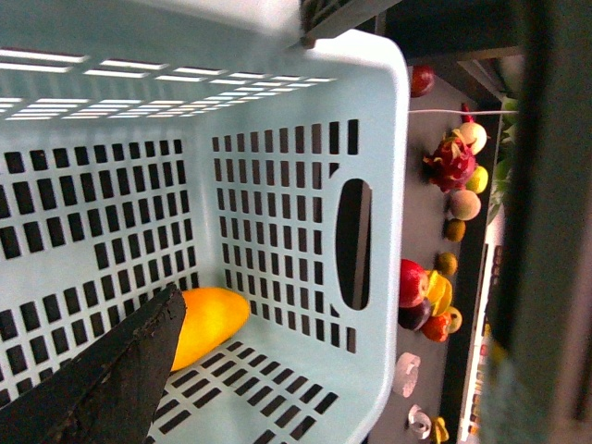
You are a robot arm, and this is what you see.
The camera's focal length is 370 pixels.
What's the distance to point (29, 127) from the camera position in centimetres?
24.2 cm.
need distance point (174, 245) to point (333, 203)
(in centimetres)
15.9 cm.
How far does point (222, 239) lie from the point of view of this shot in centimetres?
36.2 cm.
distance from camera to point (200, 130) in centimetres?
33.6 cm.
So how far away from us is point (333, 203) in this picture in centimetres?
28.2 cm.
